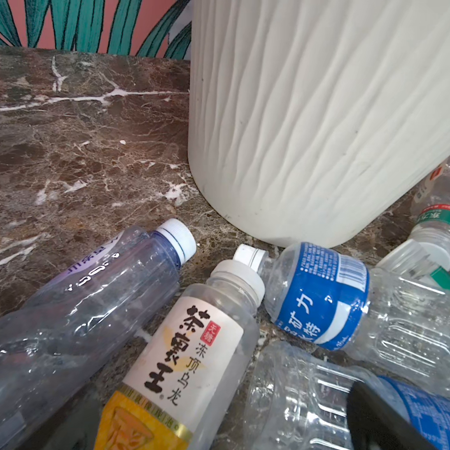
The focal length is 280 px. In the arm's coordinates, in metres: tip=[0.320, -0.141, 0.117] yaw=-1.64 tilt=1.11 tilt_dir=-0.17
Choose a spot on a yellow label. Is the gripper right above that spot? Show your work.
Yellow label: at (143, 439)
Spot straight below the gripper: (198, 415)
Error right in the image ≈ -0.024 m
Error up in the image ≈ -0.009 m
Image right, in the arm's axes = (cos(yaw), sin(yaw)) = (cos(-1.64), sin(-1.64)) = (-0.069, -0.998)
Image up, in the arm's axes = (-sin(yaw), cos(yaw)) = (0.998, -0.069)
Move = error right × image right + error up × image up = -0.024 × (-0.069, -0.998) + (-0.009) × (0.998, -0.069) = (-0.007, 0.025) m
New position = tip + move = (0.320, -0.141) + (-0.007, 0.025) = (0.313, -0.116) m
Length of the move = √((-0.007)² + 0.025²) = 0.026 m
Lined up (within 0.02 m)? 0.026 ≥ 0.02, so no
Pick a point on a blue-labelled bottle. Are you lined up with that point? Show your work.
Blue-labelled bottle: at (409, 326)
Spot straight below the gripper: (198, 415)
Error right in the image ≈ 0.122 m
Error up in the image ≈ 0.043 m
Image right, in the arm's axes = (cos(yaw), sin(yaw)) = (cos(-1.64), sin(-1.64)) = (-0.069, -0.998)
Image up, in the arm's axes = (-sin(yaw), cos(yaw)) = (0.998, -0.069)
Move = error right × image right + error up × image up = 0.122 × (-0.069, -0.998) + 0.043 × (0.998, -0.069) = (0.034, -0.125) m
New position = tip + move = (0.320, -0.141) + (0.034, -0.125) = (0.354, -0.266) m
Length of the move = √(0.034² + (-0.125)²) = 0.130 m
Lined up (within 0.02 m)? 0.130 ≥ 0.02, so no
